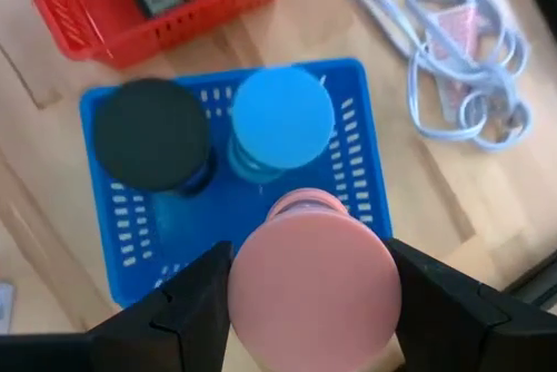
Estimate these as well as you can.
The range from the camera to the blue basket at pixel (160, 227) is 237 mm.
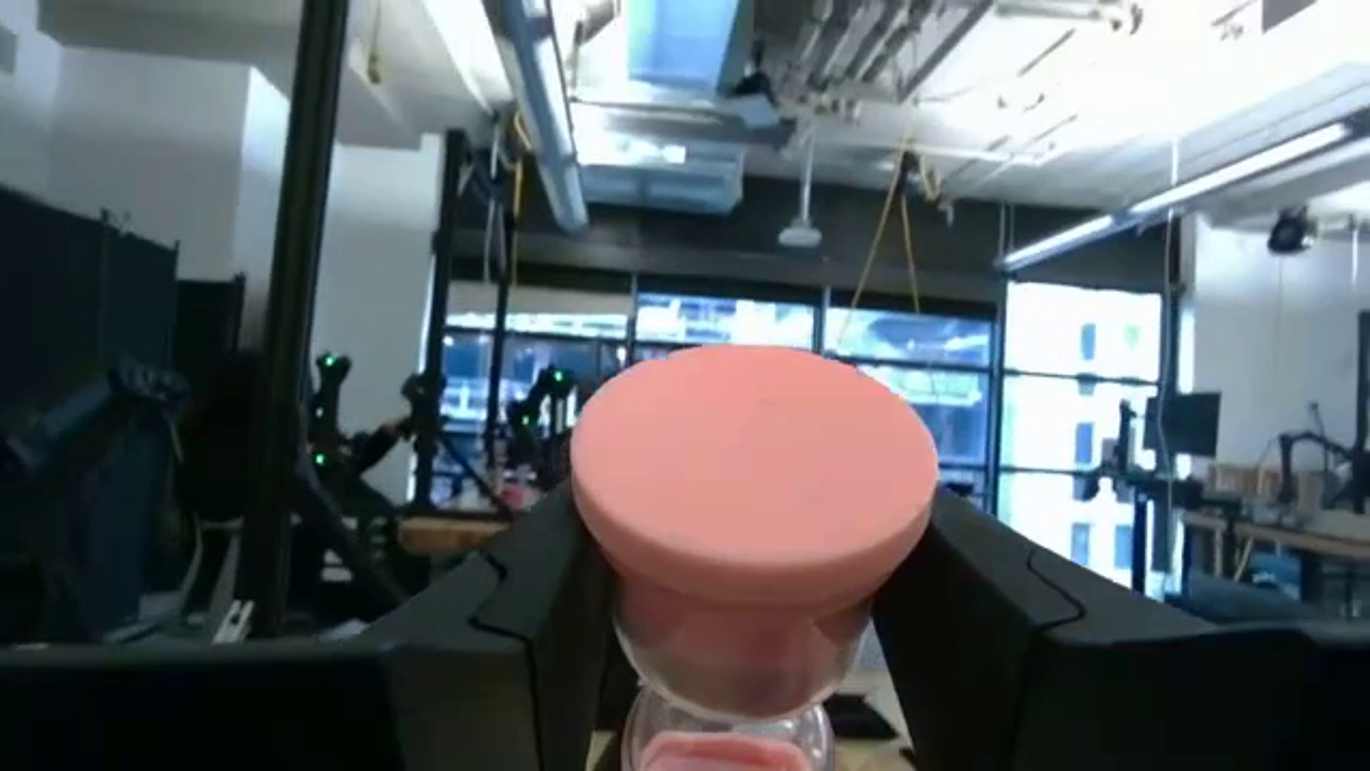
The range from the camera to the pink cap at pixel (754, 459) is 76 mm.
